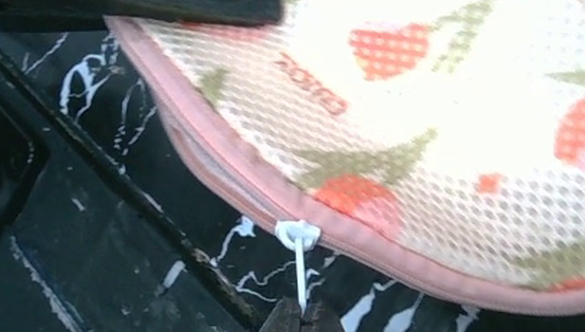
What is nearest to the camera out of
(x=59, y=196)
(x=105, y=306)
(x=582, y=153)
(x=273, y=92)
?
(x=582, y=153)

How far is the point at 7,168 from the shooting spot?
1.144 feet

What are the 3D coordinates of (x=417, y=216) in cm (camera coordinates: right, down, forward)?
(2.8, 1.1, 13.6)

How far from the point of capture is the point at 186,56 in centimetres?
16.4

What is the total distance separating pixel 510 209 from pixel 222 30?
0.089 m

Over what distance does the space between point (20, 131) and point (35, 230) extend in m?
0.054

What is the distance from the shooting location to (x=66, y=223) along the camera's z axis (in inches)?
12.84

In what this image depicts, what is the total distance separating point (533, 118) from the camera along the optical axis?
13.2 centimetres

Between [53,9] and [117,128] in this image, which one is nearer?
[53,9]

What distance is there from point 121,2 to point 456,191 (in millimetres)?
94

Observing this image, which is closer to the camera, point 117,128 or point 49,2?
point 49,2

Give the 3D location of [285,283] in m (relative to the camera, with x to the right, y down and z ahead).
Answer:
(-0.003, 0.047, 0.245)

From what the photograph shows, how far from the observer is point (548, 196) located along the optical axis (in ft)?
0.417

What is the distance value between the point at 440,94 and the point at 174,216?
0.562ft

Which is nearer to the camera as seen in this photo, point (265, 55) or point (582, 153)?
point (582, 153)

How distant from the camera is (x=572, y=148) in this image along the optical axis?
12.8cm

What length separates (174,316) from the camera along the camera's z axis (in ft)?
0.904

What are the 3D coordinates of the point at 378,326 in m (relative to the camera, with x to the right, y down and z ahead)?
(0.031, 0.058, 0.220)

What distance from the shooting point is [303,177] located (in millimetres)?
142

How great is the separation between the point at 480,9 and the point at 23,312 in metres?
0.283

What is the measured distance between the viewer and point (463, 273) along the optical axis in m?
0.134

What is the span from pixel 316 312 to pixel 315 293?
0.358 ft

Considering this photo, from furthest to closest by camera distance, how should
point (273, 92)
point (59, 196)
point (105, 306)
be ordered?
point (59, 196), point (105, 306), point (273, 92)
